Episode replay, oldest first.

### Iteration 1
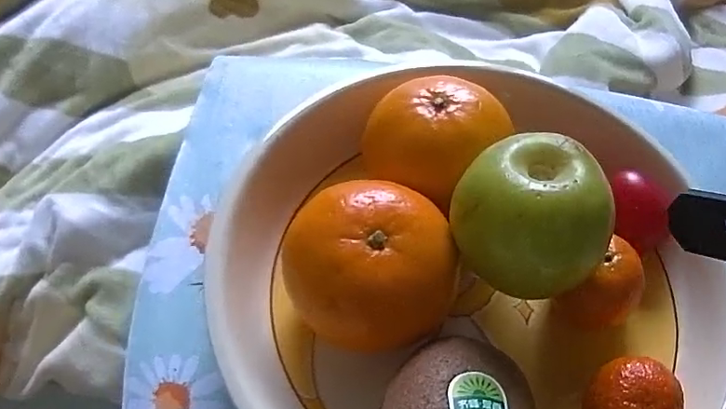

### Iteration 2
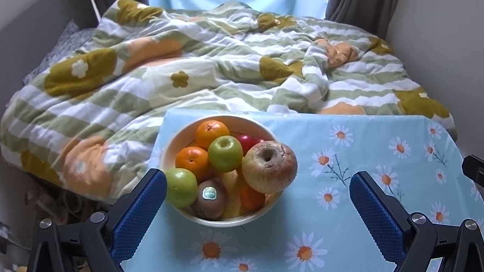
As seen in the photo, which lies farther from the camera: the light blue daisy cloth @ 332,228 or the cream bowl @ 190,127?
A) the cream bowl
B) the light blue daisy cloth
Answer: A
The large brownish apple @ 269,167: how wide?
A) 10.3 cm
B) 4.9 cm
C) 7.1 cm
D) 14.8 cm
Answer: C
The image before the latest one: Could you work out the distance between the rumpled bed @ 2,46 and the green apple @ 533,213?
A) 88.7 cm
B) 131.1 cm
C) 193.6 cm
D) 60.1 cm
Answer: D
